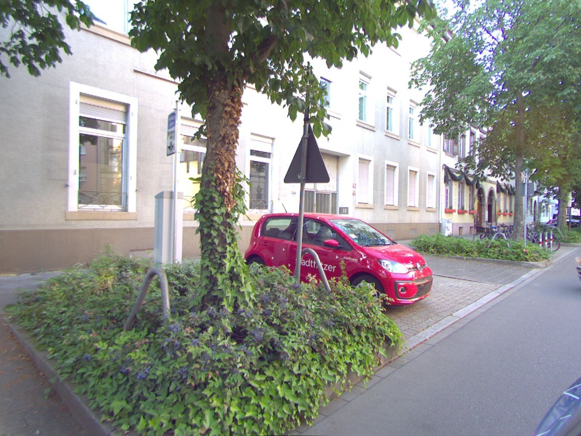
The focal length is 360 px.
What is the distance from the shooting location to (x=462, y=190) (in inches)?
1023

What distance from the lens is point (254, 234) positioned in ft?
23.8

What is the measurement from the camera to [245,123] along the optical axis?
3321mm

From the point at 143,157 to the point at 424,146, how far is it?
16.5 meters

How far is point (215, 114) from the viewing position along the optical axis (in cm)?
323

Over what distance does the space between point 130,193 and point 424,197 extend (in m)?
16.7

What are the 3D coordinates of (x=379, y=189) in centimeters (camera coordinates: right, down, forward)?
(417, -129, 1691)

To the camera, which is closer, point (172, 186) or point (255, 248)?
point (255, 248)

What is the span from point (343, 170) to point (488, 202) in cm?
2059

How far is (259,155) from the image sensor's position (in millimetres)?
11579

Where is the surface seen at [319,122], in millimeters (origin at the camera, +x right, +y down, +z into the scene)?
(261, -845, 3319)

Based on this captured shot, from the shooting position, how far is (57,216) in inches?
290

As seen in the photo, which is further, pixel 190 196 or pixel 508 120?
pixel 508 120

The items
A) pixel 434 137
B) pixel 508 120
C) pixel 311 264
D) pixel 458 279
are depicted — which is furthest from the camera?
pixel 434 137

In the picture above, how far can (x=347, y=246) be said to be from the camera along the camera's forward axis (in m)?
5.82

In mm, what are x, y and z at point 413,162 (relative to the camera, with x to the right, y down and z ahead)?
(6591, -2897, 19458)

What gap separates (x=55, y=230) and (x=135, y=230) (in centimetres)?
164

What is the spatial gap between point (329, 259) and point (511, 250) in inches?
338

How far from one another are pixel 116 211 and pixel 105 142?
719cm

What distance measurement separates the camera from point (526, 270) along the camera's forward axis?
10.2 meters

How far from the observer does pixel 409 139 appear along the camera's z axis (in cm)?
1904

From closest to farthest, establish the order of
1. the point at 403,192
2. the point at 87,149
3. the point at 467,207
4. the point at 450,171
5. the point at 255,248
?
the point at 255,248 → the point at 87,149 → the point at 403,192 → the point at 450,171 → the point at 467,207

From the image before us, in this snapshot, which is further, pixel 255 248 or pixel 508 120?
pixel 508 120
